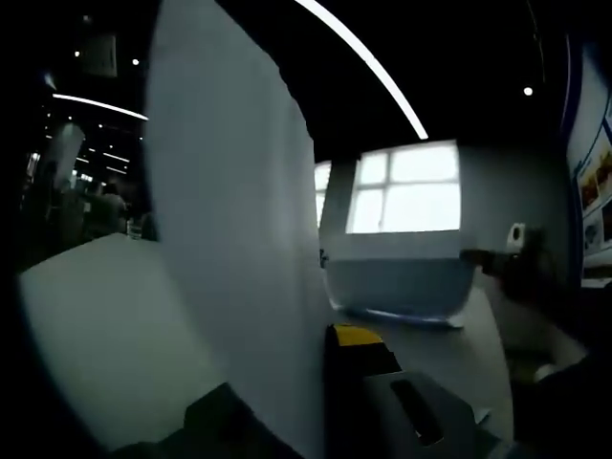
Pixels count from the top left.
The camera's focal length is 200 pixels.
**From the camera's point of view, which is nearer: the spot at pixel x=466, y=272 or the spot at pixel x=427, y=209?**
Closer: the spot at pixel x=466, y=272

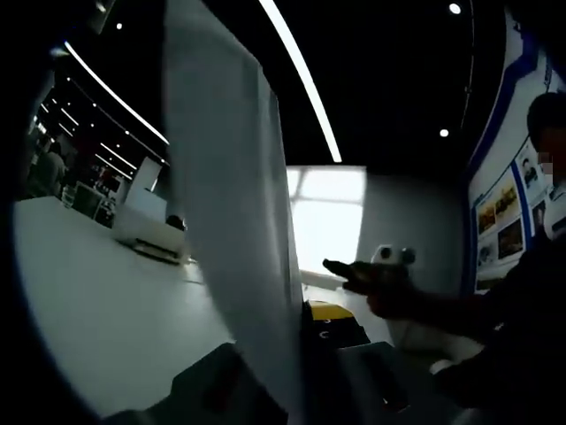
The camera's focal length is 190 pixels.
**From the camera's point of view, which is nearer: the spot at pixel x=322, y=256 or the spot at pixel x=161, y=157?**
Closer: the spot at pixel x=322, y=256

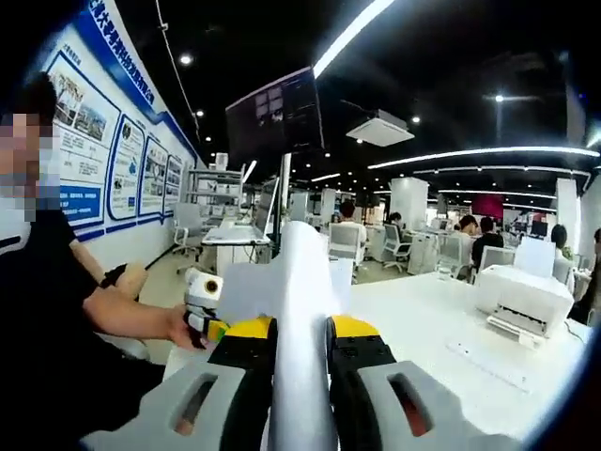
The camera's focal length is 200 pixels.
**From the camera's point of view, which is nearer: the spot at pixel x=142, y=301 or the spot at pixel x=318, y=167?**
Closer: the spot at pixel x=142, y=301

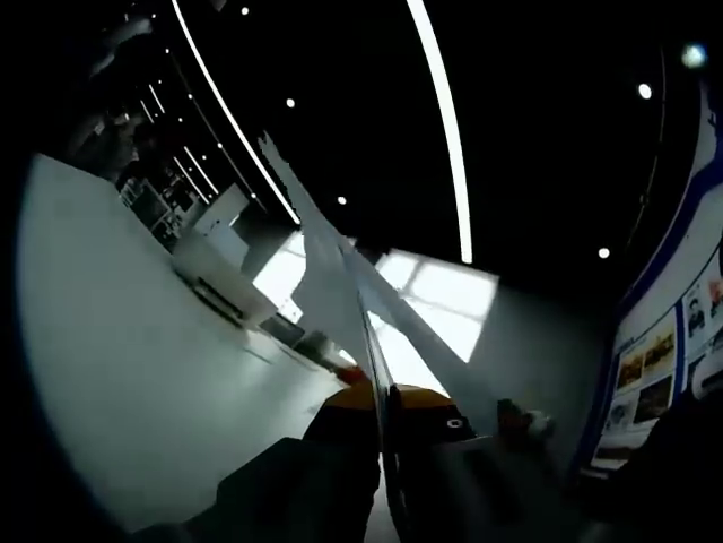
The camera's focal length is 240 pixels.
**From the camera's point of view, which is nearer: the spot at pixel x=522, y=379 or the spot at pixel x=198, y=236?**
Closer: the spot at pixel x=198, y=236

